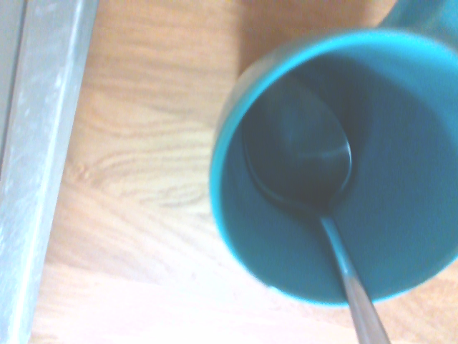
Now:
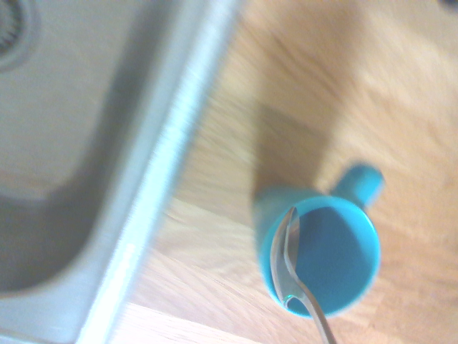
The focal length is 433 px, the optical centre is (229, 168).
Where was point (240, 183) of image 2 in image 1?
[215, 55]
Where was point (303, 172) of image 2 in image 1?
[334, 25]
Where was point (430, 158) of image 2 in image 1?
out of view
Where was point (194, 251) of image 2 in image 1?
[150, 184]
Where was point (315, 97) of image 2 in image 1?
out of view
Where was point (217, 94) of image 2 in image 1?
out of view
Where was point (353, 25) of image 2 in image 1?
out of view
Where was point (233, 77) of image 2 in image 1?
out of view
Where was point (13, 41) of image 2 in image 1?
out of view
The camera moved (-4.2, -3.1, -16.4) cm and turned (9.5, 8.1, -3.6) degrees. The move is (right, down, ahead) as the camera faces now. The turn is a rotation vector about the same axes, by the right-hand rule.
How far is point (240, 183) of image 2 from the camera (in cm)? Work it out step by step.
Match in image 1: (215, 55)
Lens distortion: small
Corrected for the turn = (215, 55) rotated by (-9.5, -8.1, 3.6) degrees = (159, 126)
Shift in x = 159 - 240 = -81 px
Pixels from centre = 159 - 229 = -70 px
Depth = (focal length * move right - pixels from centre * move ahead) / shift = (433 * (-4.2) - (-70) * (-16.4)) / (-81) = (-1818.6 - 1148) / (-81) = -2966.6 / (-81) = 36.6 cm
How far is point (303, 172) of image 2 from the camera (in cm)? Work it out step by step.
Match in image 1: (334, 25)
Lens distortion: small
Corrected for the turn = (334, 25) rotated by (-9.5, -8.1, 3.6) degrees = (274, 108)
Shift in y = 108 - 172 = -64 px
Pixels from centre = 108 - 168 = -60 px
Depth = (focal length * move down - pixels from centre * move ahead) / shift = (433 * (-3.1) - (-60) * (-16.4)) / (-64) = (-1342.3 - 984) / (-64) = -2326.3 / (-64) = 36.3 cm
